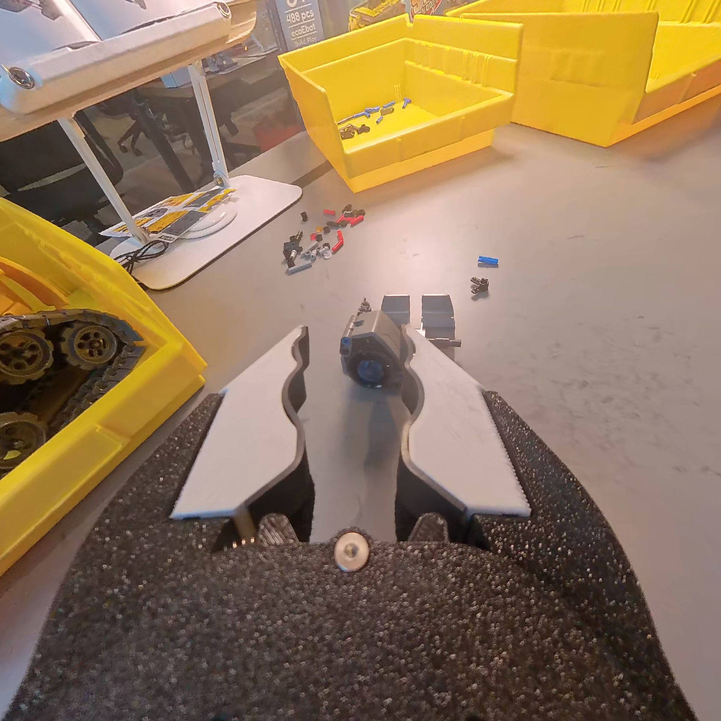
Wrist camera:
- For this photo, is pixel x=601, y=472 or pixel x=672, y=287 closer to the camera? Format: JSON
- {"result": "pixel x=601, y=472"}
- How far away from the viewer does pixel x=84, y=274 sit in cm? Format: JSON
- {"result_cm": 24.0}
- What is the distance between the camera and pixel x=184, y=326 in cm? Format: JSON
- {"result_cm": 28.2}
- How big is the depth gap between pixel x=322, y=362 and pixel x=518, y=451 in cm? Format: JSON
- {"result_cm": 15.3}
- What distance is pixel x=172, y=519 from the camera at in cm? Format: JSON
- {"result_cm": 6.1}
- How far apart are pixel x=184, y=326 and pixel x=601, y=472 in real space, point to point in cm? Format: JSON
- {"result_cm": 32.5}
